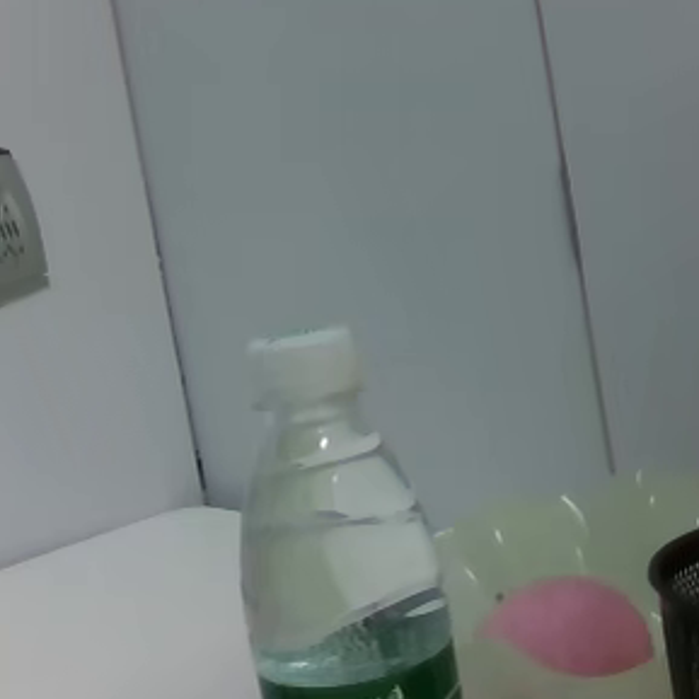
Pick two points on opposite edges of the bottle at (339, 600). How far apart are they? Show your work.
True span ≈ 5.6 cm
Opposite edges: (248, 617), (441, 582)
Span in pixels = √((441 − 248)² + (617 − 582)²) = 196 px
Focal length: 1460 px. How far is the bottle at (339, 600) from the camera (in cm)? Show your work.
Distance = focal length × true span ÷ span in pixels = 1460 × 5.6 ÷ 196 = 41.7 cm
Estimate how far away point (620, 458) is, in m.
0.696
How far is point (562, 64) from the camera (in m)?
0.674
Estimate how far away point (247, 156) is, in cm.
89.7
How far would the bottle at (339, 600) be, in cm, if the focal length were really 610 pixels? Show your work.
Distance = focal length × true span ÷ span in pixels = 610 × 5.6 ÷ 196 = 17.4 cm
